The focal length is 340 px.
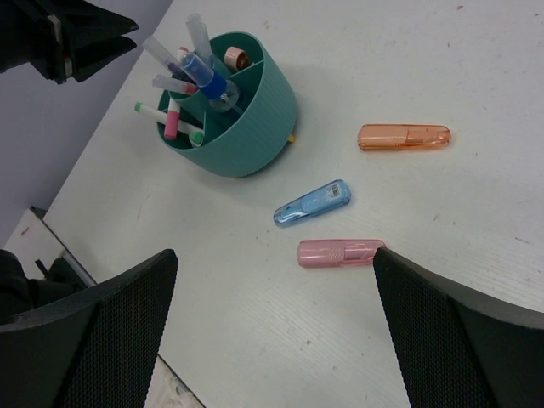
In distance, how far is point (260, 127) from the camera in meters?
0.334

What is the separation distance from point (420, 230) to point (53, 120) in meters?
0.677

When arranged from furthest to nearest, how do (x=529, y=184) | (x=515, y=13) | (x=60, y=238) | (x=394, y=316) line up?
(x=60, y=238)
(x=515, y=13)
(x=529, y=184)
(x=394, y=316)

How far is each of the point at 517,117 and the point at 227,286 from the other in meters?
0.322

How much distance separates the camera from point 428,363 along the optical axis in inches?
3.77

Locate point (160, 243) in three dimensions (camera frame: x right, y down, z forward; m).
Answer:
(-0.160, 0.046, 0.450)

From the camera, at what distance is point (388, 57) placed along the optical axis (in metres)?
0.371

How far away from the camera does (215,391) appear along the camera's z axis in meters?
0.336

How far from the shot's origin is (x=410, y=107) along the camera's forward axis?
337 mm

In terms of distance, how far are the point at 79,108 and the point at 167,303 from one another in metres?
0.671

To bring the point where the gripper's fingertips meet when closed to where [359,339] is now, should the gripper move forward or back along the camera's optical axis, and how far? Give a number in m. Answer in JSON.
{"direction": "forward", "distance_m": 0.137}

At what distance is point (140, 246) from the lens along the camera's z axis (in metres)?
0.468

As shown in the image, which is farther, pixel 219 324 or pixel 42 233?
pixel 42 233

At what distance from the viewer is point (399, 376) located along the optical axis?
0.861ft

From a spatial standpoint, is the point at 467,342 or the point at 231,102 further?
the point at 231,102

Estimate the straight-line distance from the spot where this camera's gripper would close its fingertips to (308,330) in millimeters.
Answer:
190

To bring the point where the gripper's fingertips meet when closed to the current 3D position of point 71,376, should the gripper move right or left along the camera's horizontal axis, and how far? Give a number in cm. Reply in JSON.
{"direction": "left", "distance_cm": 4.4}

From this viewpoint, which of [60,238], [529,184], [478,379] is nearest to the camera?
[478,379]

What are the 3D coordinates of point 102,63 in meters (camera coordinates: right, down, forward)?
(-0.194, -0.160, 0.363)

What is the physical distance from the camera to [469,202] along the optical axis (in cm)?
28.0

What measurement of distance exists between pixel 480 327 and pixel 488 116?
0.289 metres

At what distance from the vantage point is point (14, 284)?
1.279ft

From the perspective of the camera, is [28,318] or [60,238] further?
[60,238]

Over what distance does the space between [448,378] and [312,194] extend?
0.265 metres

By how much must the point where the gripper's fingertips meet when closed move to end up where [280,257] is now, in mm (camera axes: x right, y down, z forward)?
(3, 33, 202)

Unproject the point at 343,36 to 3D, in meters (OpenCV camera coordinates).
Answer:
(0.081, -0.216, 0.414)

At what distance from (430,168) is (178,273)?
30.9cm
